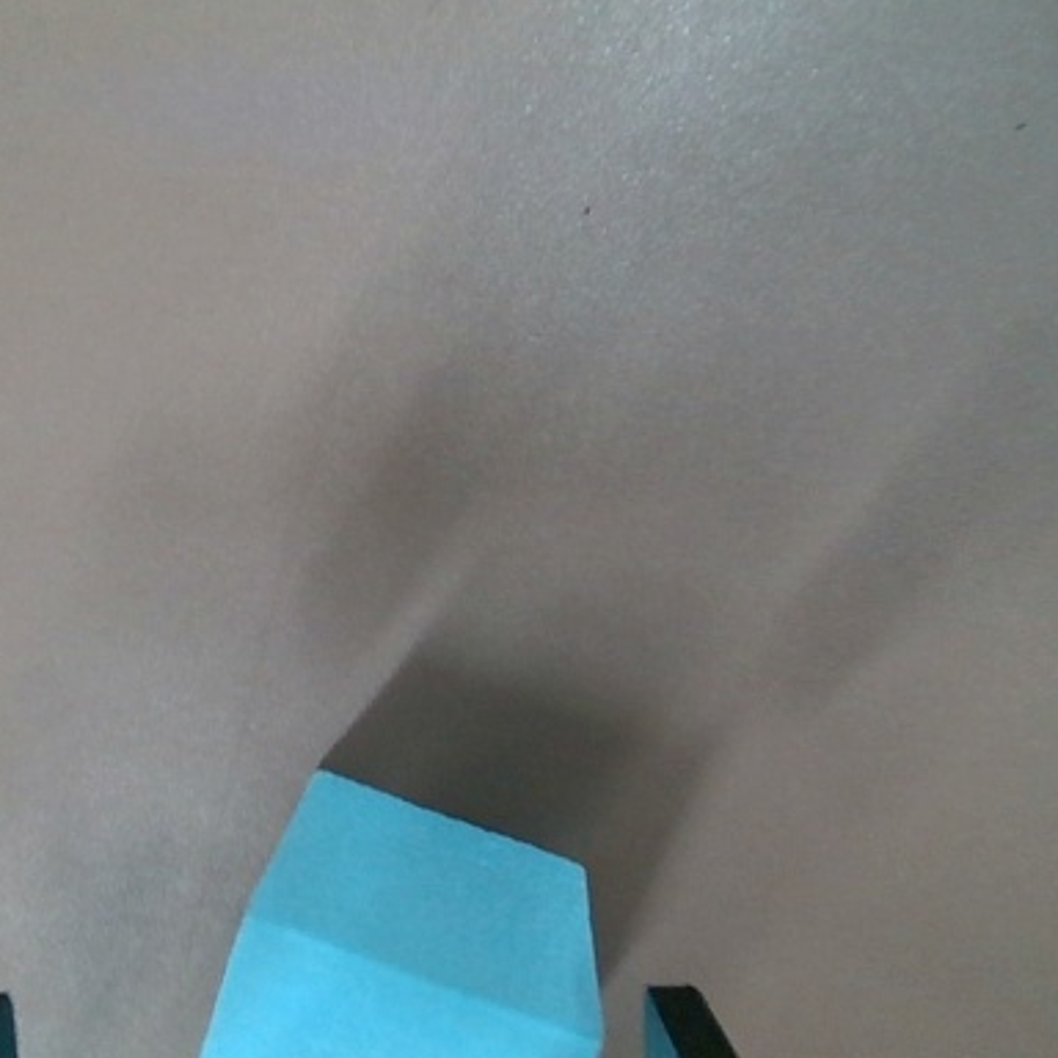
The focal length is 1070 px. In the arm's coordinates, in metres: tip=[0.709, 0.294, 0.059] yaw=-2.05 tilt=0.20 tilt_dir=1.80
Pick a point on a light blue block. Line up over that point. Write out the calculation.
Light blue block: pixel (403, 1045)
Where the gripper would land: (340, 990)
Error right in the picture ≈ 0.010 m
Error up in the picture ≈ -0.008 m
Picture right, in the arm's axes = (cos(yaw), sin(yaw)) = (cos(-2.05), sin(-2.05)) = (-0.461, -0.887)
Picture up, in the arm's axes = (-sin(yaw), cos(yaw)) = (0.887, -0.461)
Move = error right × picture right + error up × picture up = 0.010 × (-0.461, -0.887) + (-0.008) × (0.887, -0.461) = (-0.012, -0.005) m
Target = tip + move = (0.709, 0.294) + (-0.012, -0.005) = (0.697, 0.289) m
Length of the move = √((-0.012)² + (-0.005)²) = 0.013 m
Lined up to begin with (within 0.02 m)? 0.013 < 0.02, so yes
